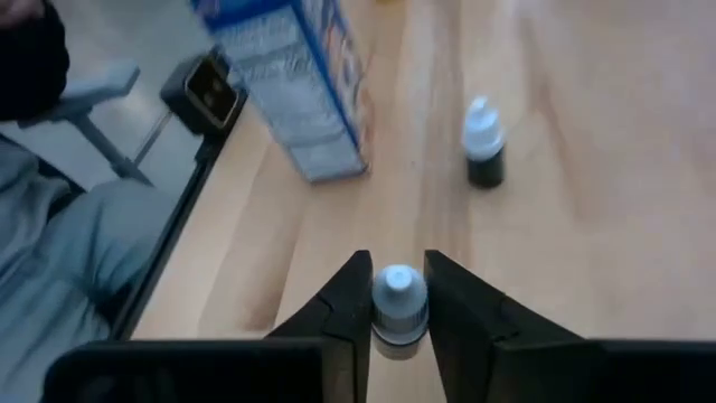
If the blue cereal box near [284, 39] were picked up and set down at the small bottle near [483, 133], it would have traveled across the image to the right.
the on-screen vertical direction for getting the small bottle to the blue cereal box near [284, 39] is up
